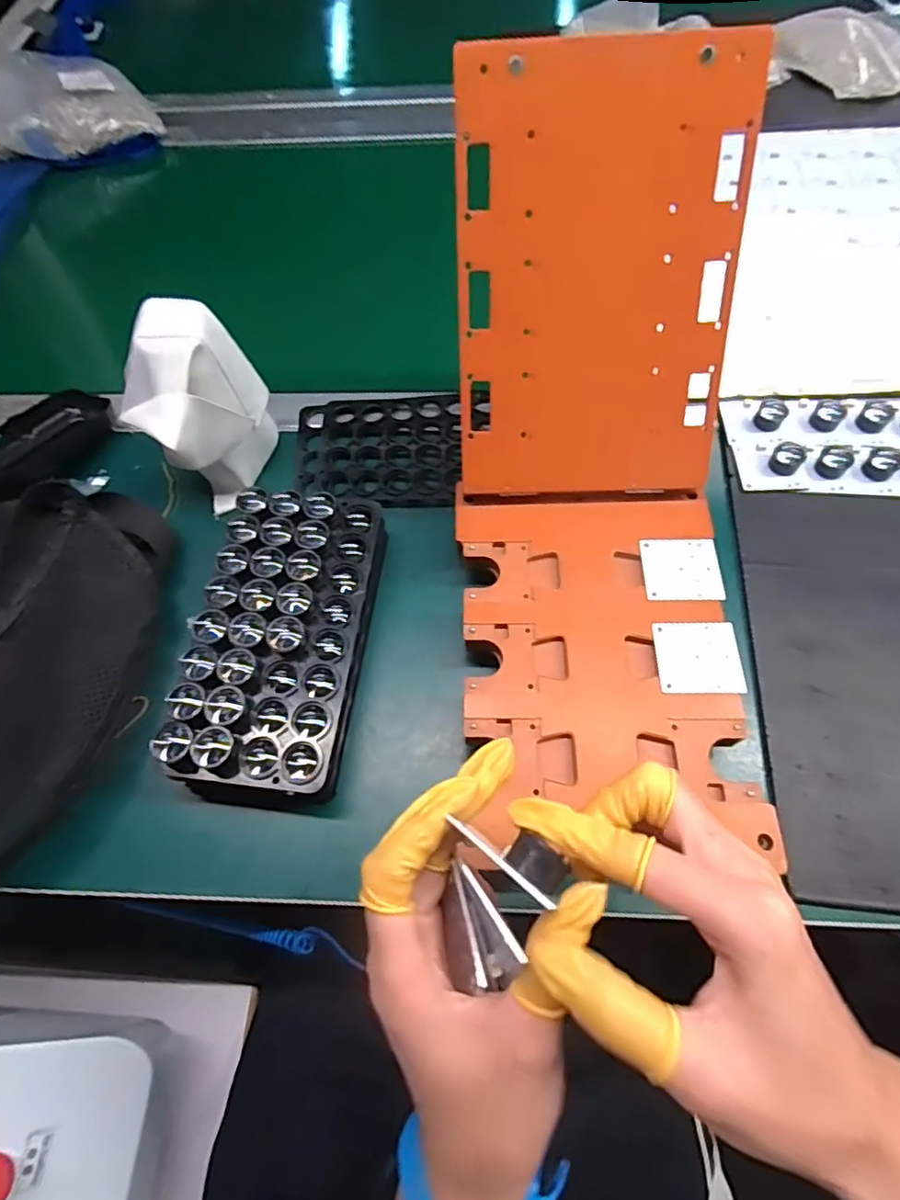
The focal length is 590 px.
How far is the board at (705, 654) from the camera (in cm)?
34.8
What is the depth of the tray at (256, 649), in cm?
37.3
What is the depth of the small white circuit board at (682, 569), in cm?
37.6
